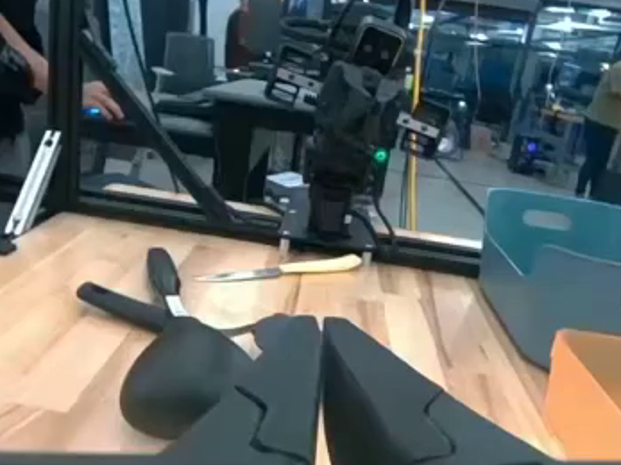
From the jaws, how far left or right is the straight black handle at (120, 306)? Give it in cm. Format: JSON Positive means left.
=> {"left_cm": 14.5}
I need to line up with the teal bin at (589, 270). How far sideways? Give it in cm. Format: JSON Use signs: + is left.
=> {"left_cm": -25.1}
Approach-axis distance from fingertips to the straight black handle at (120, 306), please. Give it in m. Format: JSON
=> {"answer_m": 0.363}
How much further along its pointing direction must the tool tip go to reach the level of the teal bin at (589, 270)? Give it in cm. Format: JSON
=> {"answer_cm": 34.2}
